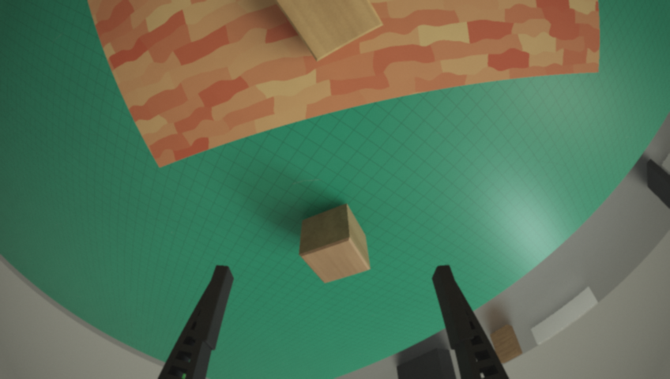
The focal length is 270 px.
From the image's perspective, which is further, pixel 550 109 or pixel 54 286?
pixel 54 286

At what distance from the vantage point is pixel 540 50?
12.3cm

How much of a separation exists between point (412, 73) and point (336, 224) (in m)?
0.104

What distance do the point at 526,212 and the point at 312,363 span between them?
39.1cm

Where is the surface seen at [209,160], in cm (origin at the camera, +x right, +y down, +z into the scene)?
(-8.4, -1.9, 16.7)

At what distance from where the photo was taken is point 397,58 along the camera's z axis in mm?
133

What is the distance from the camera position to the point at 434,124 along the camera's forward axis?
156 millimetres

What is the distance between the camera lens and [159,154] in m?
0.162

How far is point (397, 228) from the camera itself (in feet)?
0.674

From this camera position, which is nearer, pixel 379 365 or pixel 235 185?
pixel 235 185

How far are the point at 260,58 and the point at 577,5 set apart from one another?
21.6cm

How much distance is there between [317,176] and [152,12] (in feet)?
0.492

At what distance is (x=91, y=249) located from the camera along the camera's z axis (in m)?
0.225

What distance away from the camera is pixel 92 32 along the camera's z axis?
4.14 inches

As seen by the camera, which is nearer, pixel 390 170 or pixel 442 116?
pixel 442 116

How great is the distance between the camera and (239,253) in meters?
0.220

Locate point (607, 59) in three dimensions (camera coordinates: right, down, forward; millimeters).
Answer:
(216, -103, 116)
